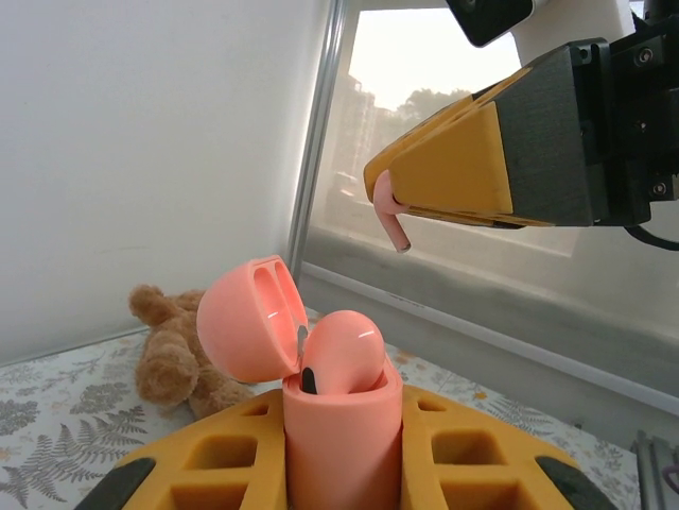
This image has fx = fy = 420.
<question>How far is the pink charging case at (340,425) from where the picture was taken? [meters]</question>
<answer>The distance from the camera to the pink charging case at (340,425) is 0.064m.</answer>
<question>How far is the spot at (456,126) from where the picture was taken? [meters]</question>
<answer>The distance from the camera to the spot at (456,126) is 0.134m.</answer>
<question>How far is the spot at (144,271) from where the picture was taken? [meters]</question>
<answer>The distance from the camera to the spot at (144,271) is 0.728m.</answer>
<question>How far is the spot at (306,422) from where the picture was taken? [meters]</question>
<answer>The distance from the camera to the spot at (306,422) is 0.065m.</answer>
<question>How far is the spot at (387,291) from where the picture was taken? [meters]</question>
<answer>The distance from the camera to the spot at (387,291) is 0.944m.</answer>
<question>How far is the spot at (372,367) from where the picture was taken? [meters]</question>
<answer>The distance from the camera to the spot at (372,367) is 0.072m.</answer>
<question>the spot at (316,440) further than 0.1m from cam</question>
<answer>No.</answer>
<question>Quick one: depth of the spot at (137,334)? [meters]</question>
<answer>From the viewpoint of this photo, the spot at (137,334) is 0.677m away.</answer>
